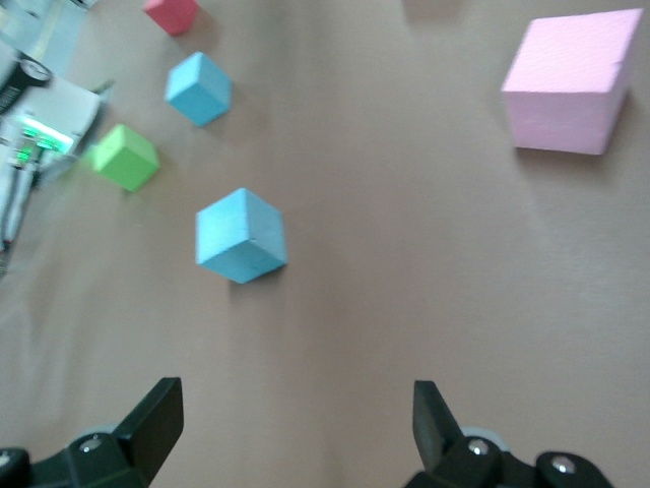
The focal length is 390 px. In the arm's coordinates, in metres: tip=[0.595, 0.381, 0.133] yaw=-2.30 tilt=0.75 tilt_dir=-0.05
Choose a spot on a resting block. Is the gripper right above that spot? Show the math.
Resting block: pixel (567, 81)
Where the gripper would land: (414, 405)
Offset right in the image ≈ 0.140 m
Offset up in the image ≈ 0.176 m
Image right, in the arm's axes = (cos(yaw), sin(yaw)) = (cos(-2.30), sin(-2.30)) = (-0.666, -0.746)
Image up, in the arm's axes = (-sin(yaw), cos(yaw)) = (0.746, -0.666)
Move = offset right × image right + offset up × image up = 0.140 × (-0.666, -0.746) + 0.176 × (0.746, -0.666) = (0.038, -0.222) m
Target = tip + move = (0.595, 0.381) + (0.038, -0.222) = (0.633, 0.159) m
Distance to move = √(0.038² + (-0.222)²) = 0.225 m
Lined up (within 0.02 m)? 0.225 ≥ 0.02, so no
